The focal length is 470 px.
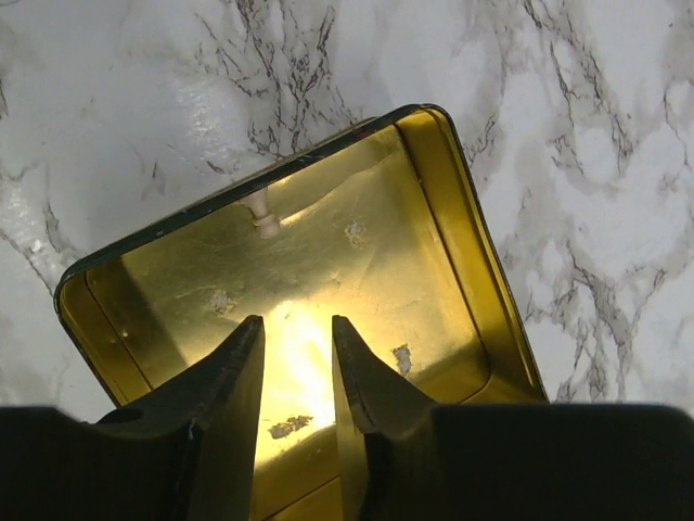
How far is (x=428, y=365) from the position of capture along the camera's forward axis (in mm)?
274

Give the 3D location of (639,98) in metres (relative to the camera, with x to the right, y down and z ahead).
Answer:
(0.175, -0.097, 0.291)

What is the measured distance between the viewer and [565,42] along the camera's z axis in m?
0.27

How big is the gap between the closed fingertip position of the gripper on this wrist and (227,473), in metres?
0.07

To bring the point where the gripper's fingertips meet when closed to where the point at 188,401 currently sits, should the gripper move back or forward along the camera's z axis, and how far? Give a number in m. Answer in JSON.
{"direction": "back", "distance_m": 0.069}

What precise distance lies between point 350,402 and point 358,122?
0.18 m

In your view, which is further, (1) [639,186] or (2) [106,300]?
(1) [639,186]

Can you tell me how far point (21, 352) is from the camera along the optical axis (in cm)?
20.8

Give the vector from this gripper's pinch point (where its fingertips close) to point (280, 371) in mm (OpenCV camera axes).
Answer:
(-19, 38, 97)

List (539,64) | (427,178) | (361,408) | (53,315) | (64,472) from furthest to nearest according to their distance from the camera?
1. (539,64)
2. (427,178)
3. (53,315)
4. (361,408)
5. (64,472)

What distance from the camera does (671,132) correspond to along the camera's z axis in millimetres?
302

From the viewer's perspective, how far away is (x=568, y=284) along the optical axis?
0.30 m

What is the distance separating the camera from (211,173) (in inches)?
8.72

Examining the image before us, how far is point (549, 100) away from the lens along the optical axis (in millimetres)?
272

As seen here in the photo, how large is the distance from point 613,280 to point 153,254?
0.906 ft

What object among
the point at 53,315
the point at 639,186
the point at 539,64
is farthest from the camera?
the point at 639,186

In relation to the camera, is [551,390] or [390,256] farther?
[551,390]

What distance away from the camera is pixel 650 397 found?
33.5cm

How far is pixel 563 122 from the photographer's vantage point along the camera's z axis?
277mm

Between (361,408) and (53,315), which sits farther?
(53,315)

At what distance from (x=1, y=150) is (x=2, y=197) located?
2.0 cm

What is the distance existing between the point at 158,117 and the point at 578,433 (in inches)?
8.59

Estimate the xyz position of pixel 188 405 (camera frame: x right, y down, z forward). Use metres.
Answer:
(-0.027, 0.024, 0.077)

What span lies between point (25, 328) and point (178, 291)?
0.232ft

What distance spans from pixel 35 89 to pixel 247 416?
178 mm

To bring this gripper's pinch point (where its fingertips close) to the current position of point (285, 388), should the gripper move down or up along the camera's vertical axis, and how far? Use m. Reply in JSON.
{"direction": "down", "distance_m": 0.047}

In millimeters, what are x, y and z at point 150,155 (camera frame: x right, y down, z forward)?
(-91, -48, 212)
